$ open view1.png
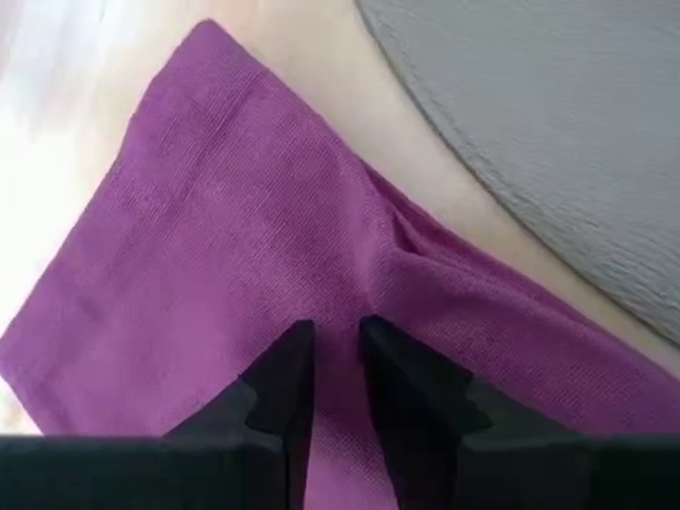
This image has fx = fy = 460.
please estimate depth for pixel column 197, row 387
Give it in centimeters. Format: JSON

{"result_cm": 11.6}

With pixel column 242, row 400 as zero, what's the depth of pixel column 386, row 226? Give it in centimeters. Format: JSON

{"result_cm": 4.3}

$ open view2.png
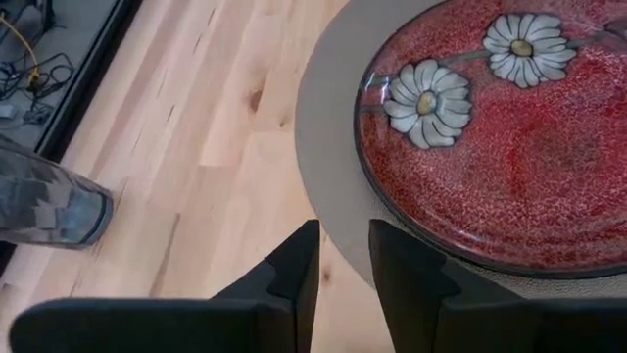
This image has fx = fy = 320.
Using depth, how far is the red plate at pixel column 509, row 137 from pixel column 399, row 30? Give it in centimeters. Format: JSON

{"result_cm": 11.6}

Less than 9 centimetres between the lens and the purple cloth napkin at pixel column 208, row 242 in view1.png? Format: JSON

{"result": false}

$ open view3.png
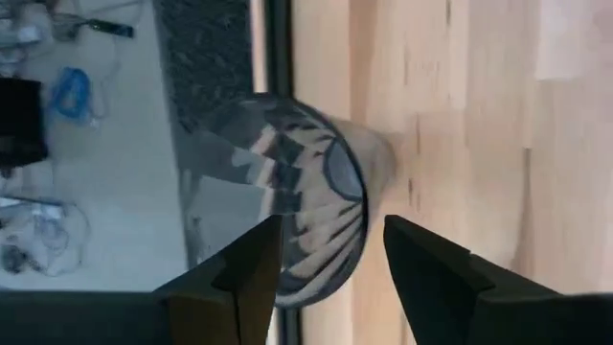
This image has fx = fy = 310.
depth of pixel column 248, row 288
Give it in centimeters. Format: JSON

{"result_cm": 6.5}

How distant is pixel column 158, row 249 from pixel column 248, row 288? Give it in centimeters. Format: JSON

{"result_cm": 169.2}

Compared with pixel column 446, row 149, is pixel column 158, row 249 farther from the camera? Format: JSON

{"result": true}

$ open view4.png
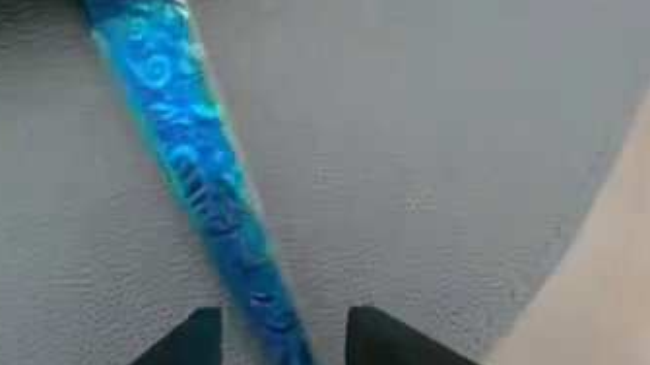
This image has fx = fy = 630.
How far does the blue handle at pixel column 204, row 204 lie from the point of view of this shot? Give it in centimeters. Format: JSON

{"result_cm": 11.9}

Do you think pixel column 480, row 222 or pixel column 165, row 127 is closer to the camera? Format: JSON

{"result": "pixel column 165, row 127"}

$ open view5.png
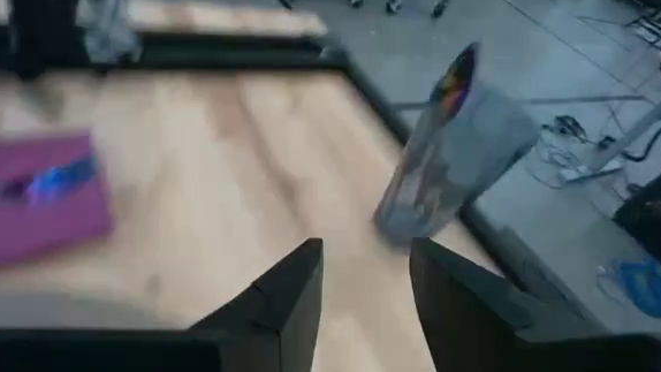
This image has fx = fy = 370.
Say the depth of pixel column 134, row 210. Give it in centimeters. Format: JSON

{"result_cm": 31.4}

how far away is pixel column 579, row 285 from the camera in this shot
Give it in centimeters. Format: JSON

{"result_cm": 161.6}

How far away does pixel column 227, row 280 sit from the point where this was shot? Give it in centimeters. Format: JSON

{"result_cm": 29.7}

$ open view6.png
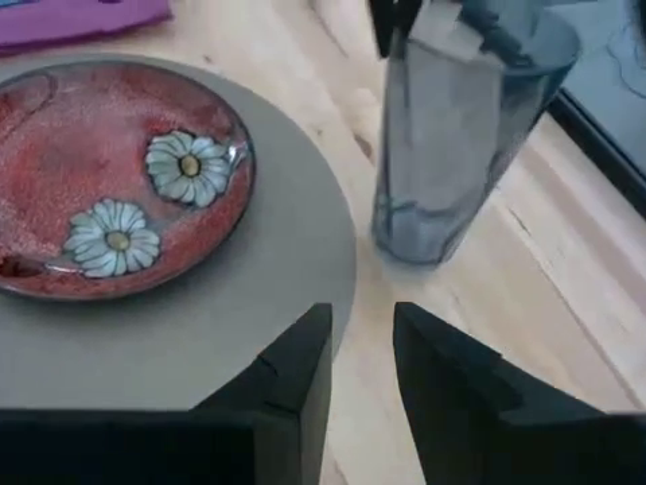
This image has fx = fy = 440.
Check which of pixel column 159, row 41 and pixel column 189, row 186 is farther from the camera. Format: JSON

{"result": "pixel column 159, row 41"}

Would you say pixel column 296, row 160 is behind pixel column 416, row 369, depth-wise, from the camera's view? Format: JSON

{"result": true}

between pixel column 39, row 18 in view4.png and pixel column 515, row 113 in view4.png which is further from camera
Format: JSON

{"result": "pixel column 515, row 113 in view4.png"}

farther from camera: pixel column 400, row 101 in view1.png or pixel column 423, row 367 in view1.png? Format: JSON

{"result": "pixel column 400, row 101 in view1.png"}

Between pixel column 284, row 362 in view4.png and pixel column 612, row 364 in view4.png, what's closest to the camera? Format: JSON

{"result": "pixel column 284, row 362 in view4.png"}

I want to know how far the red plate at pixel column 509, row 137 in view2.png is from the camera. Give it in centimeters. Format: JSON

{"result_cm": 20.8}

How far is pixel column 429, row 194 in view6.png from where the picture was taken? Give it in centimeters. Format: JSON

{"result_cm": 26.0}

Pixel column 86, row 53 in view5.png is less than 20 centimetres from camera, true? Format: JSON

{"result": false}

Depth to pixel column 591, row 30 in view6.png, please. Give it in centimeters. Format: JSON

{"result_cm": 219.1}

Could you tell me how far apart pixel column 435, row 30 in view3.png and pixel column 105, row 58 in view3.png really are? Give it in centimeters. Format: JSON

{"result_cm": 177.8}

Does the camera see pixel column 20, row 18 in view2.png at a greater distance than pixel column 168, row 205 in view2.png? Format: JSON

{"result": true}

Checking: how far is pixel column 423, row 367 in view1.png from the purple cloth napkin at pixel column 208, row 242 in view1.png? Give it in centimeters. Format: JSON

{"result_cm": 6.6}

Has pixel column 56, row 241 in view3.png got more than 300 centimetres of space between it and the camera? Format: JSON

{"result": false}

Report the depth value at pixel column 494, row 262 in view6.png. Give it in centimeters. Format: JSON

{"result_cm": 34.9}

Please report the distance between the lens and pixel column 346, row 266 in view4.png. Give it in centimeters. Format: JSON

{"result_cm": 13.2}

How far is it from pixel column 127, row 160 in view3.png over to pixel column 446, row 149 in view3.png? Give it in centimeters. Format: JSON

{"result_cm": 167.2}

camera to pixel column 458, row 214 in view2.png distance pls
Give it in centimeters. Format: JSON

{"result_cm": 19.6}

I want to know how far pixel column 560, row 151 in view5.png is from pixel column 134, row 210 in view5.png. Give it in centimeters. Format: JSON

{"result_cm": 265.1}

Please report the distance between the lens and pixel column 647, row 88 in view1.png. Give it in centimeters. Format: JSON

{"result_cm": 9.8}

